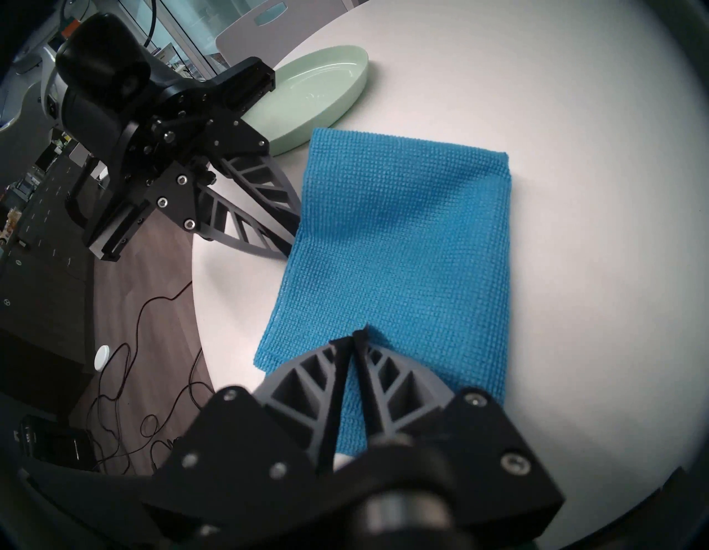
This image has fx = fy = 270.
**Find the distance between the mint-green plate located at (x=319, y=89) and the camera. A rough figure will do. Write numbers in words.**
two hundred eighty-five millimetres

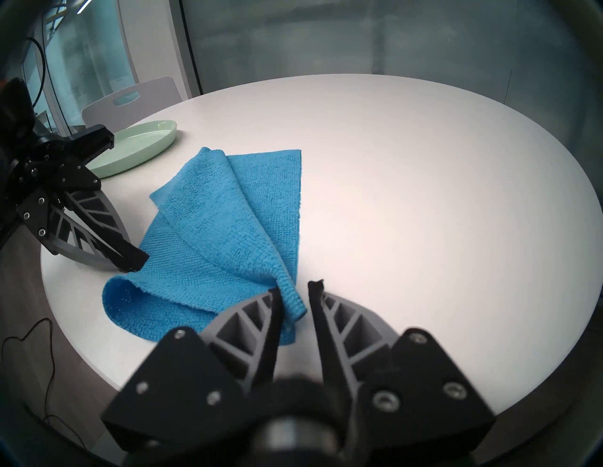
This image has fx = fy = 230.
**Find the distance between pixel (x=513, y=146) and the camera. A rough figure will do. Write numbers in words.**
two hundred sixty-seven millimetres

